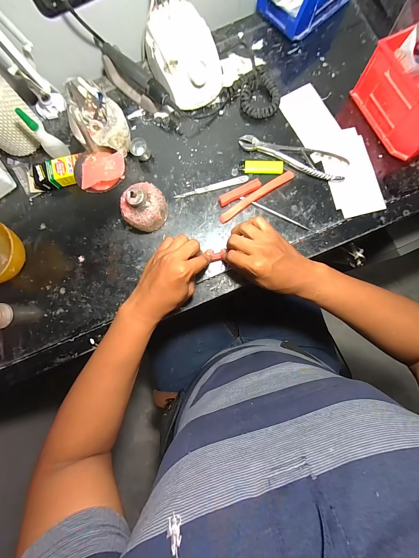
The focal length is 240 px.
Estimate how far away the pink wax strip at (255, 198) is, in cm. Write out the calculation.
Opposite edges: (219, 220), (293, 172)
Real size parallel to the image plane ≈ 15.7 cm
Apparent size = sqrt((293 - 219)^2 + (220 - 172)^2) = 88 px
Distance = focal length * real size / apparent size = 240 * 15.7 / 88 = 42.8 cm
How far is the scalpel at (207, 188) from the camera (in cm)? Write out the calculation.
Opposite edges: (173, 197), (248, 178)
Real size parallel to the image plane ≈ 14.3 cm
Apparent size = sqrt((248 - 173)^2 + (197 - 178)^2) = 77 px
Distance = focal length * real size / apparent size = 240 * 14.3 / 77 = 44.6 cm
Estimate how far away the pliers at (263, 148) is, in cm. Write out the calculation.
Opposite edges: (239, 139), (344, 180)
Real size parallel to the image plane ≈ 20.5 cm
Apparent size = sqrt((344 - 239)^2 + (180 - 139)^2) = 113 px
Distance = focal length * real size / apparent size = 240 * 20.5 / 113 = 43.5 cm
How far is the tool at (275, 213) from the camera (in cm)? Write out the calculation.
Opposite edges: (240, 197), (311, 231)
Real size parallel to the image plane ≈ 14.1 cm
Apparent size = sqrt((311 - 240)^2 + (231 - 197)^2) = 79 px
Distance = focal length * real size / apparent size = 240 * 14.1 / 79 = 42.8 cm
